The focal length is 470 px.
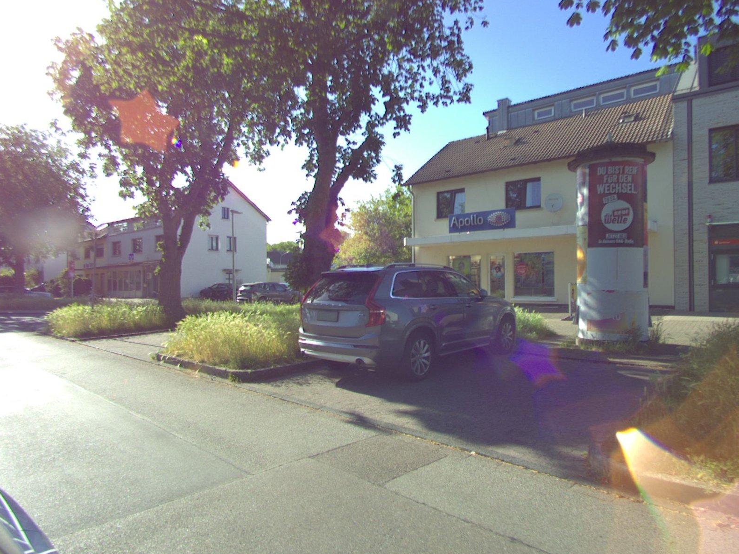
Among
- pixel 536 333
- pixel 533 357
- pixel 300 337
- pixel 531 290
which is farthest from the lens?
pixel 531 290

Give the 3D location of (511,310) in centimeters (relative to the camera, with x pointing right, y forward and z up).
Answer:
(288, 931, -65)

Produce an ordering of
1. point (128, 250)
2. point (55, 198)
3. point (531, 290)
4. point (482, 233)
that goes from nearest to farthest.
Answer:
point (482, 233)
point (531, 290)
point (55, 198)
point (128, 250)

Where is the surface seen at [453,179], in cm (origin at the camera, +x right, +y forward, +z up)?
(398, 2195, 449)

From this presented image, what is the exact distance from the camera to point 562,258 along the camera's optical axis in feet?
61.3

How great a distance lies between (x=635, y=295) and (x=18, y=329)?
18.0 meters

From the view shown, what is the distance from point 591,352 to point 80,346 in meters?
11.4

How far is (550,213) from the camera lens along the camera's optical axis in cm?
1898

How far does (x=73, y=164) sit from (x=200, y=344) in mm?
27661

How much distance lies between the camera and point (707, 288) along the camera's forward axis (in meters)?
15.6

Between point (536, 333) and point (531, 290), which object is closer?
point (536, 333)

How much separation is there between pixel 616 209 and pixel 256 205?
39102 millimetres

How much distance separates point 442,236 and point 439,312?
13.6m

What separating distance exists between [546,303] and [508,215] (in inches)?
154

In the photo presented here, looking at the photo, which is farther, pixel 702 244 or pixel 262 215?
pixel 262 215

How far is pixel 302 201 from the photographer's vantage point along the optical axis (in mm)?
10018

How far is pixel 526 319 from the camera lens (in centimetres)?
1100

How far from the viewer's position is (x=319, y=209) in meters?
9.60

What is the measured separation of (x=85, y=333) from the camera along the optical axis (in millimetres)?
13328

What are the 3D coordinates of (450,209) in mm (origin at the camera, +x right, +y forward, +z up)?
(3911, 22213, 3138)

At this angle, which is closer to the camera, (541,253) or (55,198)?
(541,253)

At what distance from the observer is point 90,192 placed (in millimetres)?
33656

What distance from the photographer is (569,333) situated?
11.4 meters
